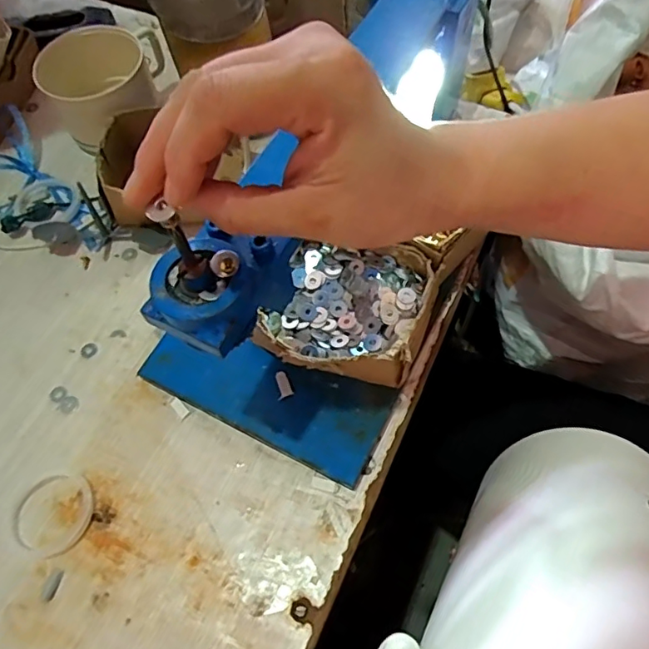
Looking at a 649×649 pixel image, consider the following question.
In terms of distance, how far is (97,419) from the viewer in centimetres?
43.0

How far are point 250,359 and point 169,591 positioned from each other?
0.581 ft

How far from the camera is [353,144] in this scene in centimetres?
19.5

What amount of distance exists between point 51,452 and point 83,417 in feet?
0.114

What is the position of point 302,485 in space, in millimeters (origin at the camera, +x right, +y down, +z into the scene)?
(-17, 121, 399)

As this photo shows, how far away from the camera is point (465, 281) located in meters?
0.474

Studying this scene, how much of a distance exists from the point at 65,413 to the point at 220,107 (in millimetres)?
344

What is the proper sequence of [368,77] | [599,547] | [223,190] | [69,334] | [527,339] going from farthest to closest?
[527,339]
[69,334]
[599,547]
[223,190]
[368,77]

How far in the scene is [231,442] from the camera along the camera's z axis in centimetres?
41.7

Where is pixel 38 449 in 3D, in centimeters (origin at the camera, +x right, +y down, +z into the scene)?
(-22.7, 9.9, 42.0)

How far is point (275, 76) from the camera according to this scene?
17.8 cm

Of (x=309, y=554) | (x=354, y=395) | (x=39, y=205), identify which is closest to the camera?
(x=309, y=554)

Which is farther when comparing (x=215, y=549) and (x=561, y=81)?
(x=561, y=81)

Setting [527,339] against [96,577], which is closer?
[96,577]

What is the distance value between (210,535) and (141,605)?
0.203 feet

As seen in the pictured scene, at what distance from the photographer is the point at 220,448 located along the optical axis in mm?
416

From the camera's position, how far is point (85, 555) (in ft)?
1.257

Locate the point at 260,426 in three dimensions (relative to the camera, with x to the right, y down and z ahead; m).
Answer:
(-0.049, 0.078, 0.405)

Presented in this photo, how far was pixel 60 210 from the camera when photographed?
1.768 feet

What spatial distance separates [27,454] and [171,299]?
254 millimetres

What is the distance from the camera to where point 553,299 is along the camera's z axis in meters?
0.600

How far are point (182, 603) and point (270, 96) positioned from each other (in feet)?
1.101

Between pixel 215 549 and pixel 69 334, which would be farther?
pixel 69 334
